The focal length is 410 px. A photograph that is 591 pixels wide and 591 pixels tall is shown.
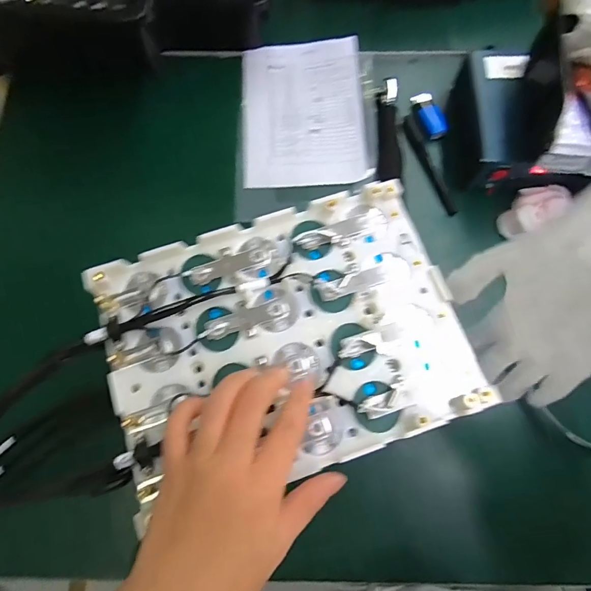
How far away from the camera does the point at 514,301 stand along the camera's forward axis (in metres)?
0.28

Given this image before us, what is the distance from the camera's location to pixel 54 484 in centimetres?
43.8

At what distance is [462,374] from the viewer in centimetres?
27.9

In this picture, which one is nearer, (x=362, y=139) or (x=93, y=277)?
(x=93, y=277)

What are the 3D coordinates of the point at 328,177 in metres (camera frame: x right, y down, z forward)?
(0.039, -0.141, 0.485)

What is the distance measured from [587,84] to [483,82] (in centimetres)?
10.5

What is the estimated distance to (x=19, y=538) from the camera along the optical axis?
40.8 cm

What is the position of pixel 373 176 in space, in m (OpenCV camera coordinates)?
(0.091, -0.140, 0.480)

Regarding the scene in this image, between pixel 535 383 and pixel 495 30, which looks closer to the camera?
pixel 535 383

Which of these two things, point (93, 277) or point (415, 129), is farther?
point (415, 129)

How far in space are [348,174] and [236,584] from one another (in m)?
0.41

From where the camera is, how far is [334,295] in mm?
295

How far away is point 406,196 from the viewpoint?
0.49m

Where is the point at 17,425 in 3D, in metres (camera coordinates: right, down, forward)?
(-0.275, 0.128, 0.403)

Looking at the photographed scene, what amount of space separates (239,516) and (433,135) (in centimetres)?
47.3

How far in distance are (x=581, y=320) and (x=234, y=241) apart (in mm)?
234

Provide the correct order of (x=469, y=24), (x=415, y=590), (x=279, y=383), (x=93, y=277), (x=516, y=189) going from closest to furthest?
(x=279, y=383) < (x=93, y=277) < (x=415, y=590) < (x=516, y=189) < (x=469, y=24)

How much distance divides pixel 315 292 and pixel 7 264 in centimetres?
41.8

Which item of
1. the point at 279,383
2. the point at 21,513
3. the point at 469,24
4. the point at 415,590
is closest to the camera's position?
the point at 279,383

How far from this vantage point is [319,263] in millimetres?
302

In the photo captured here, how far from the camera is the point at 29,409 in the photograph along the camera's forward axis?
1.357 feet

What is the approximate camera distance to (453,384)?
0.915 feet

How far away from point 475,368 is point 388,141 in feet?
1.07
